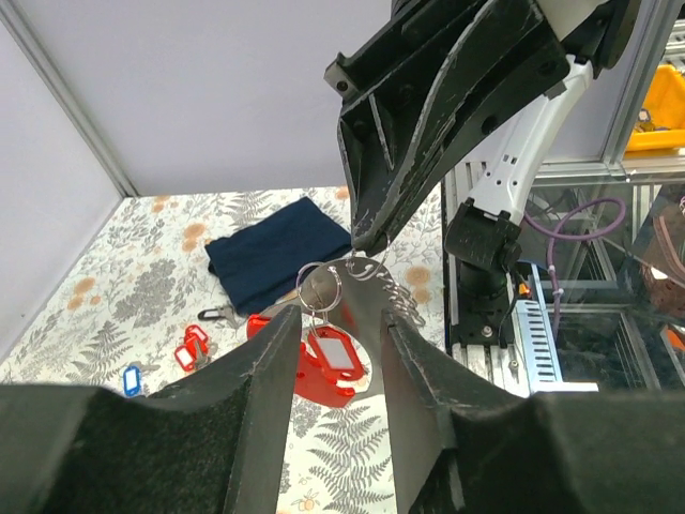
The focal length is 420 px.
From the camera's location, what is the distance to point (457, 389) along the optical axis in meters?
0.077

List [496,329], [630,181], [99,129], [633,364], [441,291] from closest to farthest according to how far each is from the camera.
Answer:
[496,329], [441,291], [630,181], [99,129], [633,364]

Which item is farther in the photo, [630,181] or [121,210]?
[121,210]

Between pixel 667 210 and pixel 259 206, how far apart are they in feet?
2.355

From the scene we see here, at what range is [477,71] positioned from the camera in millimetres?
176

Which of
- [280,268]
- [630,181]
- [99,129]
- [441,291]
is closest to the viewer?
[441,291]

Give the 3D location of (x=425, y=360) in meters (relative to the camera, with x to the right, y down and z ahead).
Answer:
(0.018, 0.022, 0.095)

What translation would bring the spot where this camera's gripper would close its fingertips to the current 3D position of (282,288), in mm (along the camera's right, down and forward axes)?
(-96, 23, 513)

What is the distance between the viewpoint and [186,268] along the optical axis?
0.752m

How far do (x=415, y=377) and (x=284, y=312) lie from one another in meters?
0.061

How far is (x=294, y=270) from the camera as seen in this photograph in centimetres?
67.6

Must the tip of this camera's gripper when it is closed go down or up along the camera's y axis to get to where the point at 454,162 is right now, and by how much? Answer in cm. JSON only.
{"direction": "up", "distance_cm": 6.4}

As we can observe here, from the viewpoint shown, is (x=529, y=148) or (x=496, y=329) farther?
(x=496, y=329)

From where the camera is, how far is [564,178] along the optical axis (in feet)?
2.486

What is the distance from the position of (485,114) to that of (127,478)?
0.190 m

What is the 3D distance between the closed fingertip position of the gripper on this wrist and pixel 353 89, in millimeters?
126

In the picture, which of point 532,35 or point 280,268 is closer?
point 532,35

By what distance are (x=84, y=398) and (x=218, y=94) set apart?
84.8cm

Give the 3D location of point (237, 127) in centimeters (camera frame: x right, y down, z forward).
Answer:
(-21.7, -27.0, 83.2)

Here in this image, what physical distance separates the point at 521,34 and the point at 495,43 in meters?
0.012

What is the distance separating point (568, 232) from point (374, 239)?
2.083 ft

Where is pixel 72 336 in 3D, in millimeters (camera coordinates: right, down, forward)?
(-454, 123, 685)

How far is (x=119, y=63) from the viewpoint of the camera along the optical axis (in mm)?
763

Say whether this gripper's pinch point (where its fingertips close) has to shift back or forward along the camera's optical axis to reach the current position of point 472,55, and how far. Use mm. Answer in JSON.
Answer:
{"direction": "forward", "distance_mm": 23}

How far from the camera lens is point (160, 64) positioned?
75.5 cm

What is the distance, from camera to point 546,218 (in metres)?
0.715

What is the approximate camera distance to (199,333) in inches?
25.19
